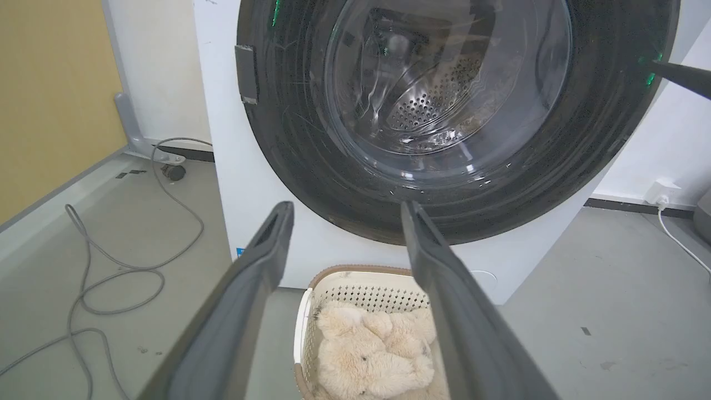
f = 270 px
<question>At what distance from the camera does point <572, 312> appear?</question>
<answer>666 mm</answer>
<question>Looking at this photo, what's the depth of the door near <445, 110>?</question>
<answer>407 mm</answer>
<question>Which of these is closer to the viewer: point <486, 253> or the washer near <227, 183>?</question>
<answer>the washer near <227, 183></answer>
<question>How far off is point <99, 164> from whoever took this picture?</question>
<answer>780 mm</answer>
